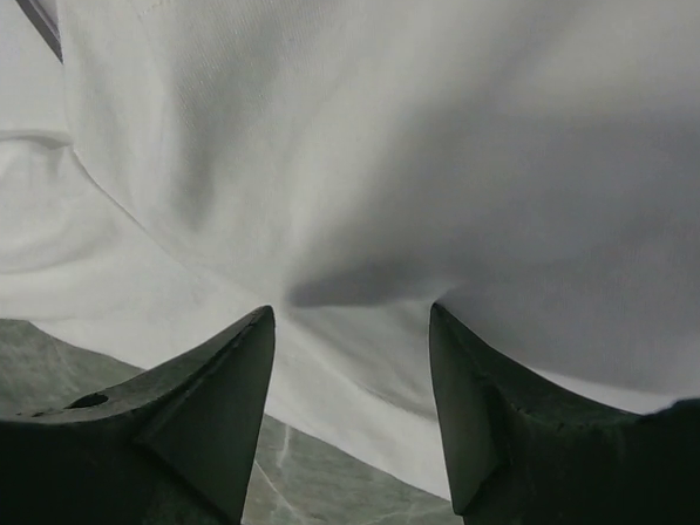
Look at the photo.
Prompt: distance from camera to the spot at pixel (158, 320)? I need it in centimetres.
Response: Around 19.7 centimetres.

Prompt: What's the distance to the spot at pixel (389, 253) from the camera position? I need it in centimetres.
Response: Maybe 13.3 centimetres.

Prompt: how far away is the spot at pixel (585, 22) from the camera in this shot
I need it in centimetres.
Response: Somewhere near 8.9 centimetres.

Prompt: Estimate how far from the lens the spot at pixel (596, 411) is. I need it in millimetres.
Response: I'd estimate 66 millimetres.

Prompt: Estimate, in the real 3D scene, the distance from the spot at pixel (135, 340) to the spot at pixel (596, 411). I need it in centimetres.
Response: Around 20.0 centimetres, point to point.

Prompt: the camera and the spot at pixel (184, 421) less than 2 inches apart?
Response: no

